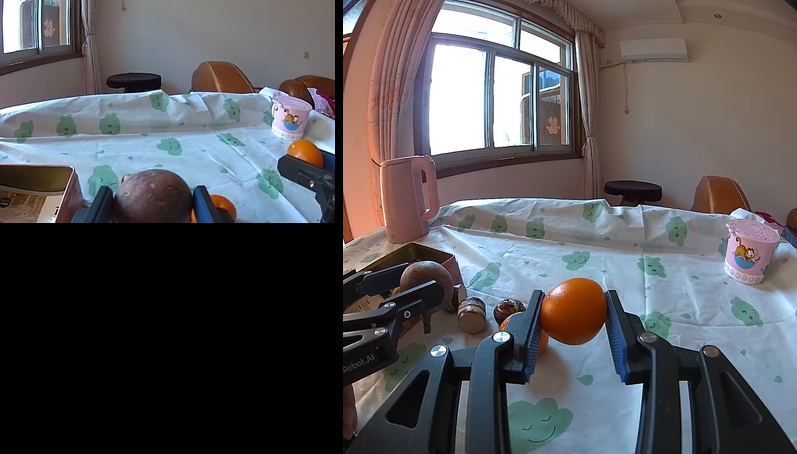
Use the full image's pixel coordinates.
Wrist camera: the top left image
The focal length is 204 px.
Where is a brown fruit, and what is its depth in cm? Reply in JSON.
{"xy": [151, 206], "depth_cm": 10.1}
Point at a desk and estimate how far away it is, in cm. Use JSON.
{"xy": [192, 124], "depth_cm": 42.6}
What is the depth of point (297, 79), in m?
2.082
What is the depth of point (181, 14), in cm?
209.0
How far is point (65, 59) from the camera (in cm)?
181.2
